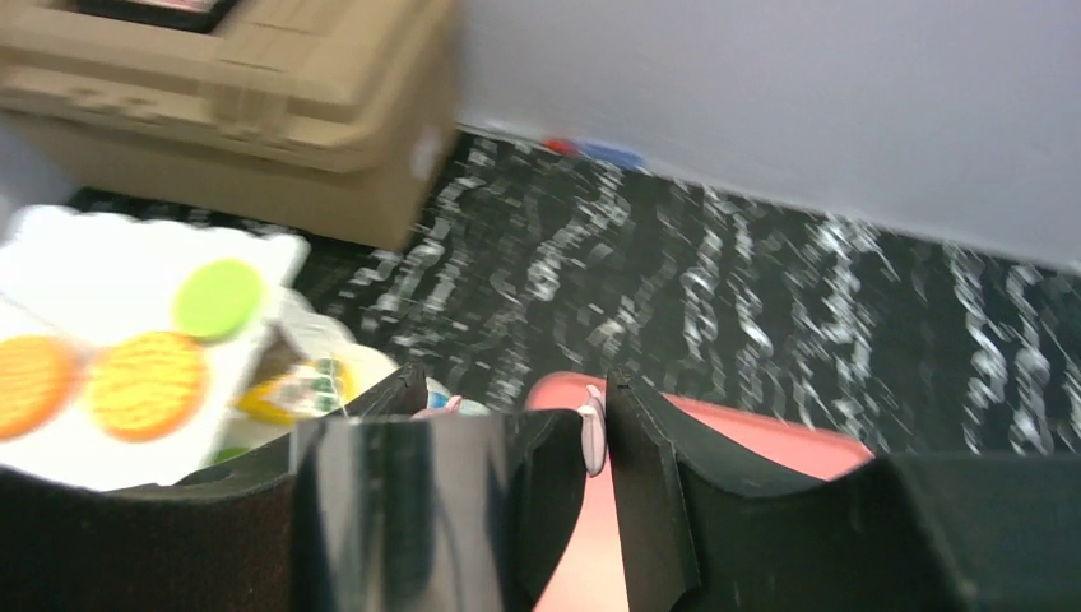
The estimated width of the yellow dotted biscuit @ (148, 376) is 0.050 m.
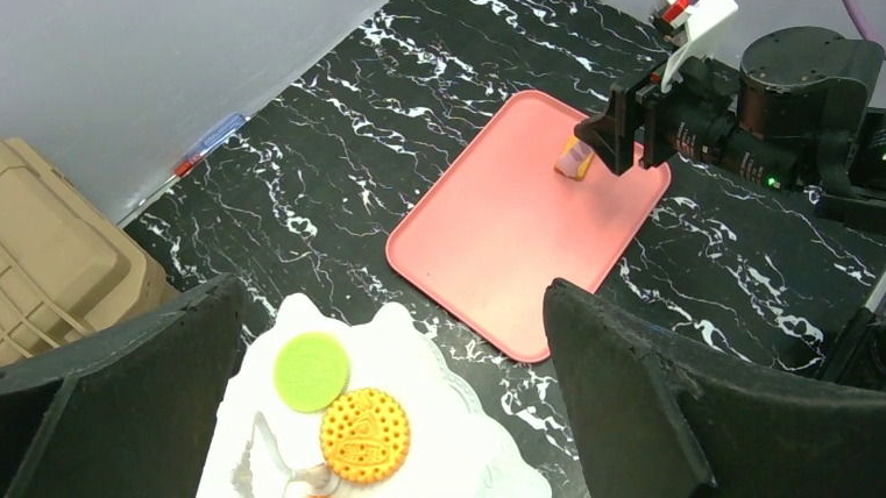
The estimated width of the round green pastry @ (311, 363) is 0.043 m.
